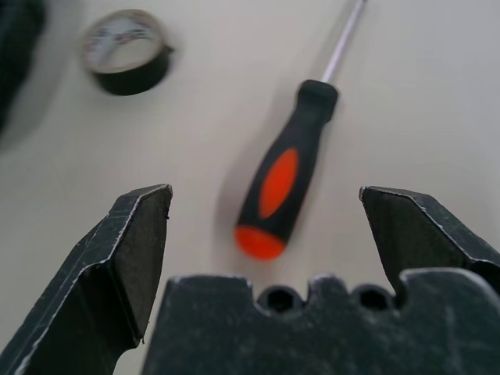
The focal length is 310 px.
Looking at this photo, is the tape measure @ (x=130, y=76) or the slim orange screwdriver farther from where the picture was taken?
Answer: The tape measure, by depth.
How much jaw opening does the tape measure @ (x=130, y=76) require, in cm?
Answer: It's about 4.8 cm across.
